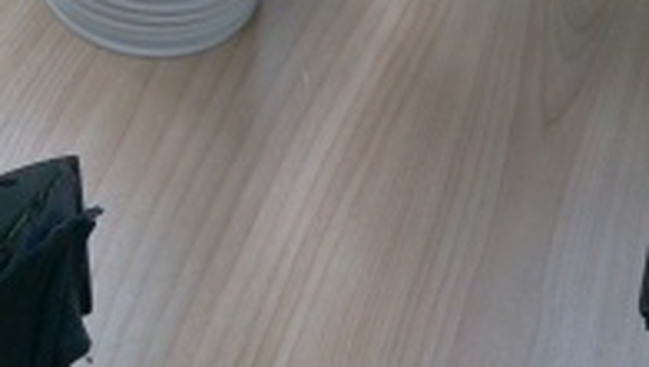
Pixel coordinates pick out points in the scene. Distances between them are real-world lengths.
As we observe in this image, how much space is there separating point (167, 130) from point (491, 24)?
0.404 feet

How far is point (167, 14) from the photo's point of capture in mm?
202

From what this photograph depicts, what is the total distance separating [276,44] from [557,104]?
9.8 centimetres

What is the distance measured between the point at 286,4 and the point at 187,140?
0.06 meters

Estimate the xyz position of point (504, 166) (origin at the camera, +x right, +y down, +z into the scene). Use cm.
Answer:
(5.7, -0.5, 23.2)

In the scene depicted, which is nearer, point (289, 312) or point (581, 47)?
point (289, 312)

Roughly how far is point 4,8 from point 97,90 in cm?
4.0

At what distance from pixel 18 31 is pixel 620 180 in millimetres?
196

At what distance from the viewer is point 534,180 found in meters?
0.23

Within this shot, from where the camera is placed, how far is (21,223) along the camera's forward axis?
83 millimetres

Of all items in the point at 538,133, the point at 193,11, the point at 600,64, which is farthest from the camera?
the point at 600,64

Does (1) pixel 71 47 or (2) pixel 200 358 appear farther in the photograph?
(1) pixel 71 47

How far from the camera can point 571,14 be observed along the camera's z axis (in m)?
0.27

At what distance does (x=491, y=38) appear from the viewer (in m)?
0.26

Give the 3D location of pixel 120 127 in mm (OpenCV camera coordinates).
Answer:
(-59, -16, 205)

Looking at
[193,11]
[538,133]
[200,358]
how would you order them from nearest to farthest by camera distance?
[200,358], [193,11], [538,133]

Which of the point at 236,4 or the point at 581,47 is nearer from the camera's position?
the point at 236,4

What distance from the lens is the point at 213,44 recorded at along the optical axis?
0.22 metres

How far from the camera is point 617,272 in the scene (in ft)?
0.74

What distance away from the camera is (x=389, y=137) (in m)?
0.23

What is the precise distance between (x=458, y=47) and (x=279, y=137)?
0.07 metres

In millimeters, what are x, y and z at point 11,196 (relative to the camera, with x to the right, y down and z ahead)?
(-39, 2, 88)

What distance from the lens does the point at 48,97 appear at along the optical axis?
20.3 centimetres
